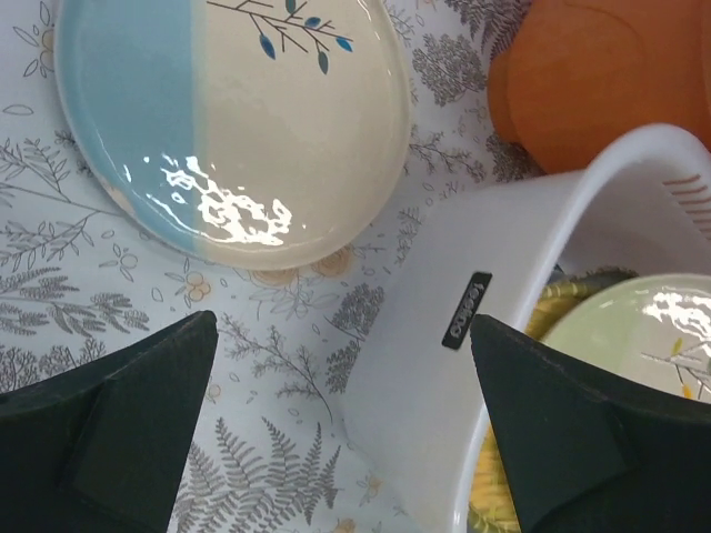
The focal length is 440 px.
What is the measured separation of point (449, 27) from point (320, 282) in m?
0.216

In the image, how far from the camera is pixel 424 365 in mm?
241

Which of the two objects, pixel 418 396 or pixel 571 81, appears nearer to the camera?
pixel 418 396

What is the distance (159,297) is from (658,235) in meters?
0.324

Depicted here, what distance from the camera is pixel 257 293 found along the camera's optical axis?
27.8 centimetres

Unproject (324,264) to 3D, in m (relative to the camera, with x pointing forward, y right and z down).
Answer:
(0.298, -0.015, -0.004)

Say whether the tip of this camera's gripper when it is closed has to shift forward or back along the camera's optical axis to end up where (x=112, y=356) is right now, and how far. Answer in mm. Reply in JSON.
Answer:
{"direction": "back", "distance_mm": 49}

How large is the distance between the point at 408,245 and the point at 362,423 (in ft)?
0.438

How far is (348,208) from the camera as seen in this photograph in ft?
0.955

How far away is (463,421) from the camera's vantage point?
193 millimetres

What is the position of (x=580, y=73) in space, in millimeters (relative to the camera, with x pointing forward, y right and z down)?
(268, 145, -122)

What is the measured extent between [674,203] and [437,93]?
0.568ft

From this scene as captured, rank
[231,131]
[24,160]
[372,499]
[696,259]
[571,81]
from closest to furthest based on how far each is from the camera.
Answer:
1. [24,160]
2. [231,131]
3. [571,81]
4. [696,259]
5. [372,499]

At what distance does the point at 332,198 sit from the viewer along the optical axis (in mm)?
286

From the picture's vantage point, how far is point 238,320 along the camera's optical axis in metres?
0.273

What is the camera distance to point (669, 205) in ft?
0.835

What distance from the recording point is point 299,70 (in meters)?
0.266

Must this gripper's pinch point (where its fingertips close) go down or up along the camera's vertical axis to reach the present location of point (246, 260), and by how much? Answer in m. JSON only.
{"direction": "up", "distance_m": 0.024}

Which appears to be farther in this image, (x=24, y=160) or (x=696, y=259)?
(x=696, y=259)

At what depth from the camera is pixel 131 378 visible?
0.092m

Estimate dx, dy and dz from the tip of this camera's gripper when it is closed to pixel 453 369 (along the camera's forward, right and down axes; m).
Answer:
(0.068, 0.055, 0.031)

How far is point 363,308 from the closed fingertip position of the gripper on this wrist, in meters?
0.169

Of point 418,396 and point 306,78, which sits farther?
point 306,78

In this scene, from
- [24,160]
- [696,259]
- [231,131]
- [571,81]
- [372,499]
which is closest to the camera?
[24,160]

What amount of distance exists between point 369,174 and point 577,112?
0.141 metres

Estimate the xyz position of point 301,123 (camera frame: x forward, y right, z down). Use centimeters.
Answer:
(27.1, -2.8, -9.1)

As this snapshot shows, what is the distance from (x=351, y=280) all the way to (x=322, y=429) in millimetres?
109
